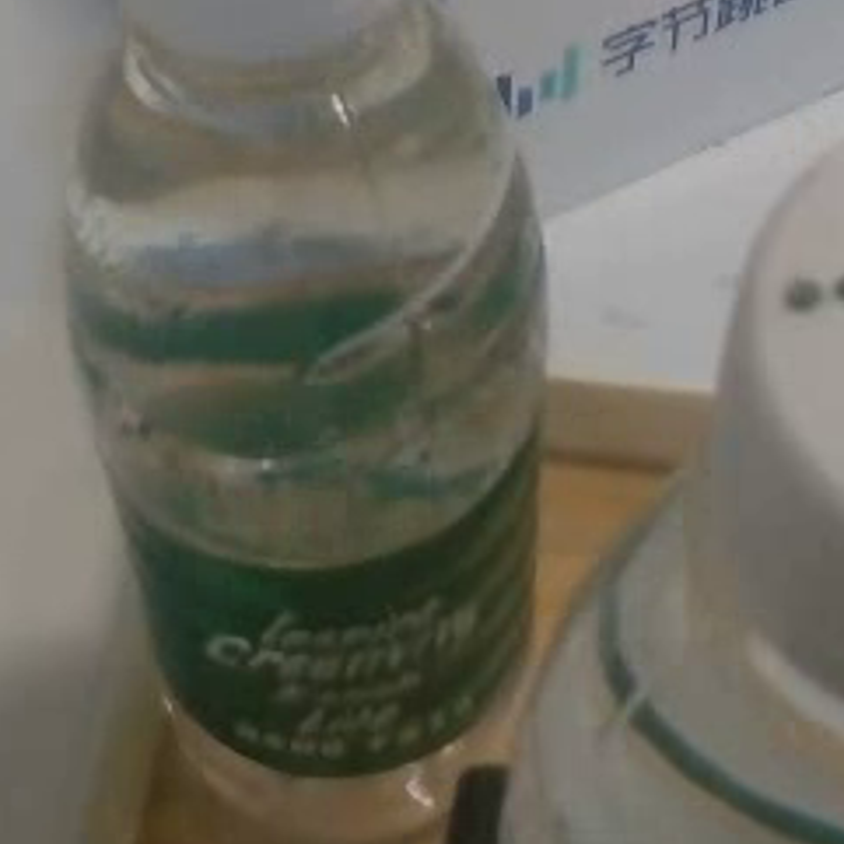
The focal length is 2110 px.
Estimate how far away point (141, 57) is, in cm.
21.4
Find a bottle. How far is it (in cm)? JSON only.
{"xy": [306, 243], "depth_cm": 22.5}
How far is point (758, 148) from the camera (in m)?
0.434
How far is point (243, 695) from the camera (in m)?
0.295
